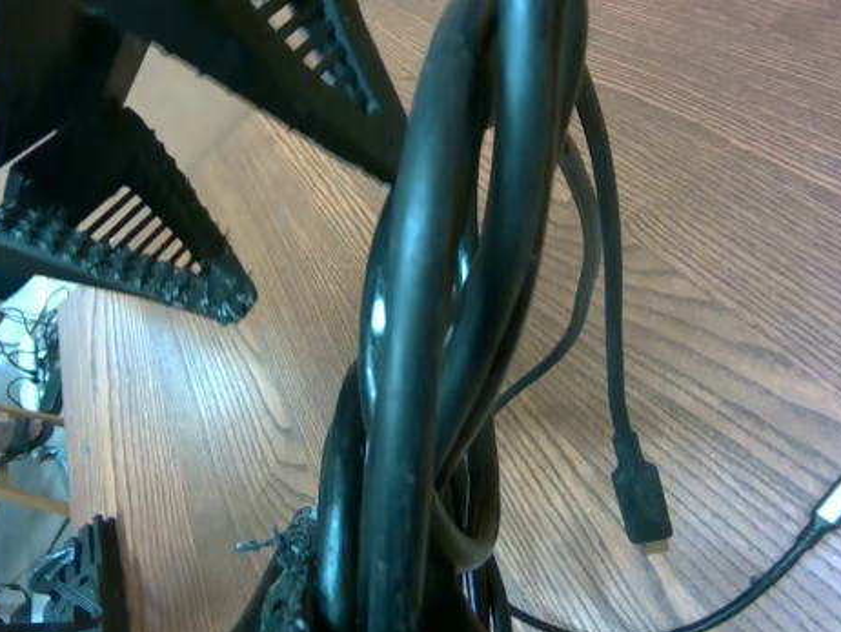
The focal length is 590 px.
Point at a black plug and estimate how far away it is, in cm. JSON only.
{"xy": [636, 474], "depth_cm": 32.7}
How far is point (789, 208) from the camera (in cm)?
35.0
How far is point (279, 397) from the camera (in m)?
0.509
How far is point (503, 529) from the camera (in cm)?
35.5
